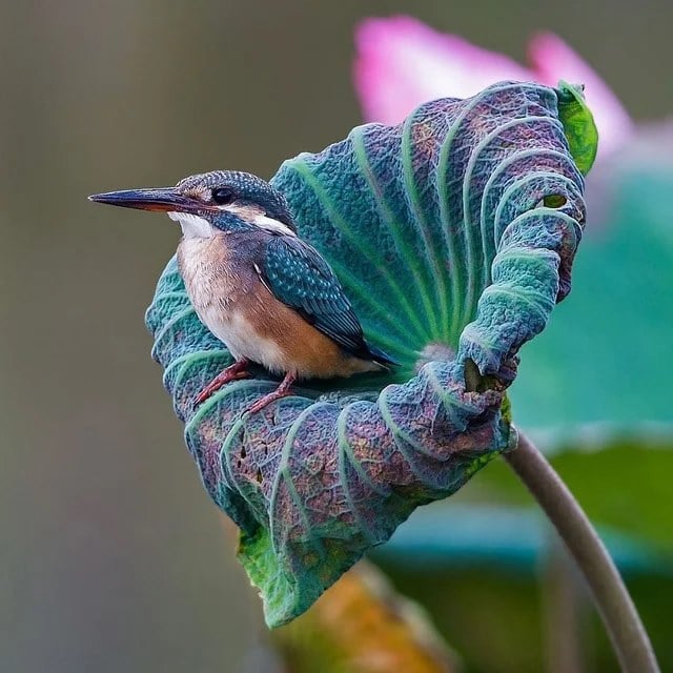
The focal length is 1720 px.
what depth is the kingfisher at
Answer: Around 577 mm.
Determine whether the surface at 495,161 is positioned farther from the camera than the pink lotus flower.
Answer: No.
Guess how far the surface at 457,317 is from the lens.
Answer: Around 566 mm.
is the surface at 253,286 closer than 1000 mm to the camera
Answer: Yes.
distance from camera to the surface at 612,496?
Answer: Around 803 mm.
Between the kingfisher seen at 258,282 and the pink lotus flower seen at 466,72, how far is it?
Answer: Around 199 mm.
